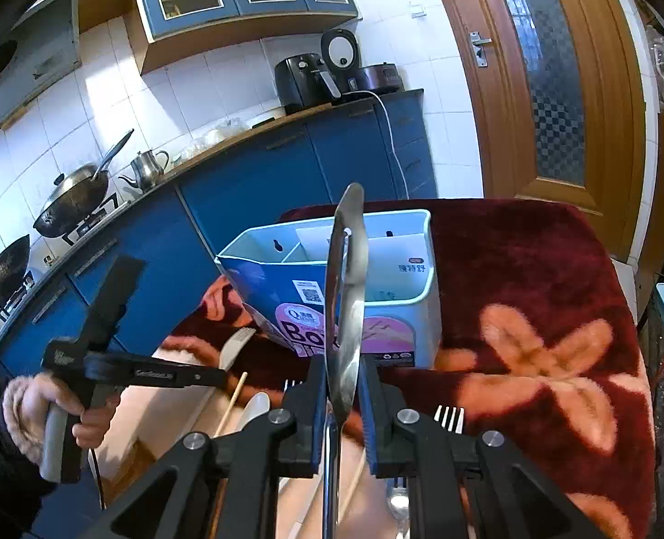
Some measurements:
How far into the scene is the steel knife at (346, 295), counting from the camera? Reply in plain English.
The steel knife at (346, 295) sits 11.0 cm from the camera.
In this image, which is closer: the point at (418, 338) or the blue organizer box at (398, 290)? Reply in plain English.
Measured from the camera, the closer of the point at (418, 338) and the blue organizer box at (398, 290) is the point at (418, 338).
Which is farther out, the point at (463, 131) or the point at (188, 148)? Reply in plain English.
Given the point at (463, 131) and the point at (188, 148), the farther one from the lens is the point at (463, 131).
